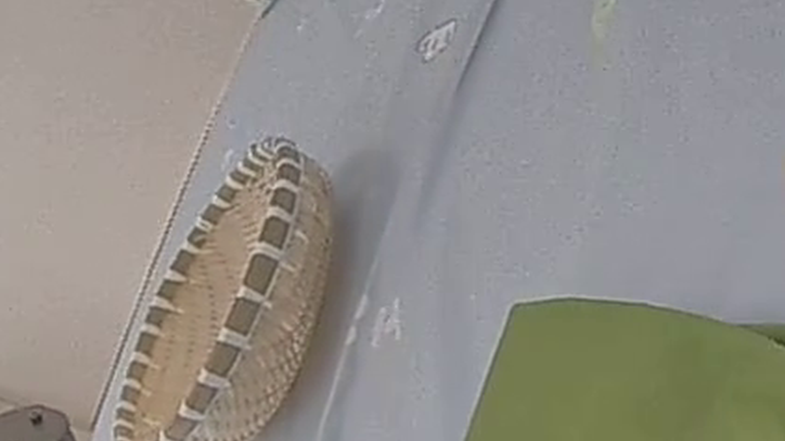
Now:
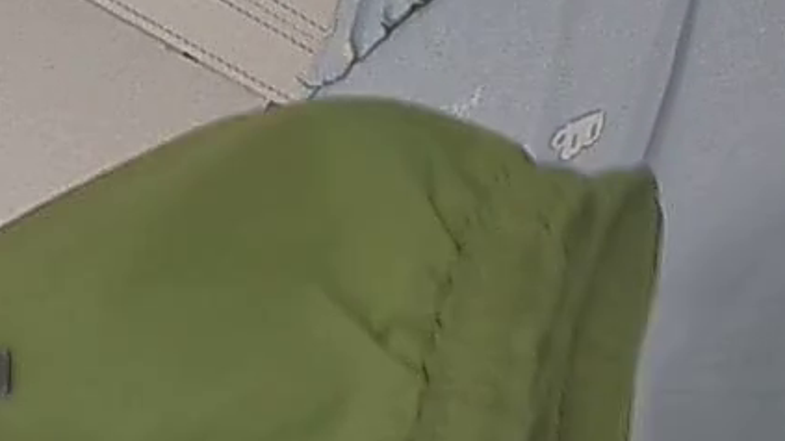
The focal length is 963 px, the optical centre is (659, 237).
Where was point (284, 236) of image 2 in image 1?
moved
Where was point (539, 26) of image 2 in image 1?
out of view
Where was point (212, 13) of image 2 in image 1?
out of view
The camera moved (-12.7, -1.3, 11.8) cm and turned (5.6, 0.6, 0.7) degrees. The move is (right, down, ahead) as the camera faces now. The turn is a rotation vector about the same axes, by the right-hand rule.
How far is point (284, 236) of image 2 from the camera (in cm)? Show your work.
Same point in image 1: it moved, so can't triangulate
Depth by eye ≈ 28.7 cm
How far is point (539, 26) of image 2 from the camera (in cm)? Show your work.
Same point in image 1: out of view, so can't triangulate
Depth by eye ≈ 75.2 cm
